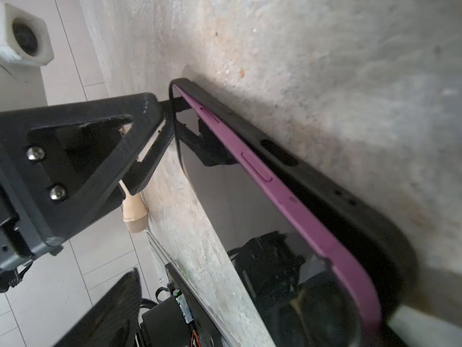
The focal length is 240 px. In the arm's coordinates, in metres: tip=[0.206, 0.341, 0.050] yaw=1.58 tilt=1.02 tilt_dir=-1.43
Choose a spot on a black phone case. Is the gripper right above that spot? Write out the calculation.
Black phone case: at (364, 217)
Going straight down, the gripper lands at: (294, 240)
Error right in the image ≈ 0.023 m
Error up in the image ≈ 0.039 m
Image right, in the arm's axes = (cos(yaw), sin(yaw)) = (cos(1.58), sin(1.58)) = (-0.009, 1.000)
Image up, in the arm's axes = (-sin(yaw), cos(yaw)) = (-1.000, -0.009)
Move = error right × image right + error up × image up = 0.023 × (-0.009, 1.000) + 0.039 × (-1.000, -0.009) = (-0.039, 0.023) m
New position = tip + move = (0.206, 0.341) + (-0.039, 0.023) = (0.167, 0.364) m
Distance to move = √((-0.039)² + 0.023²) = 0.045 m
Lined up (within 0.02 m)? 0.045 ≥ 0.02, so no
